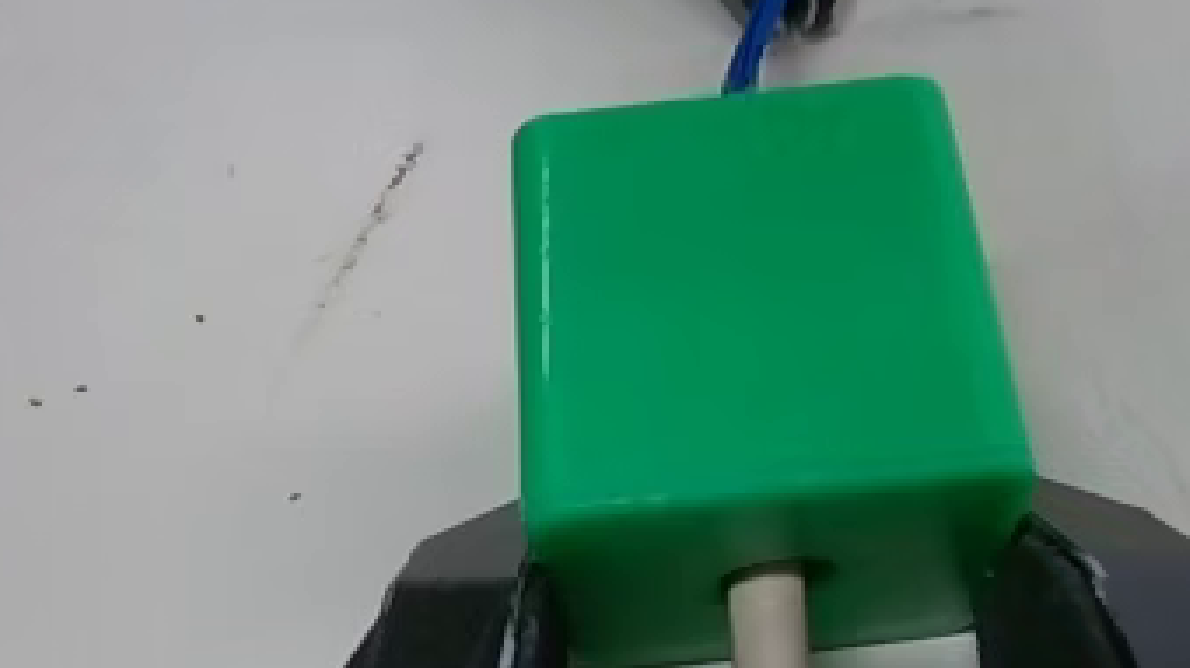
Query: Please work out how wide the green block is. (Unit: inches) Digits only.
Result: 1.1
